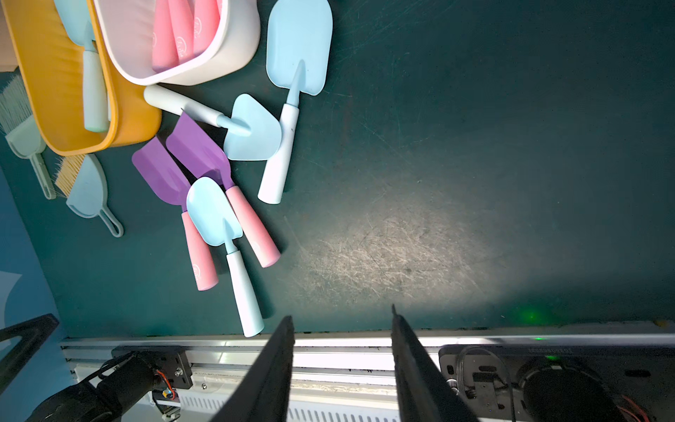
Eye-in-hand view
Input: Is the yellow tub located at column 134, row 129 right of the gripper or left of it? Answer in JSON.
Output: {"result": "left"}
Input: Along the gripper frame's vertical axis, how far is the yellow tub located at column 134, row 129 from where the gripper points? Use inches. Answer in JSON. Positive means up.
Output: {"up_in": 1.2}
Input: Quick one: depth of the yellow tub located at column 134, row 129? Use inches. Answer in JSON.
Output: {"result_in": 11.7}
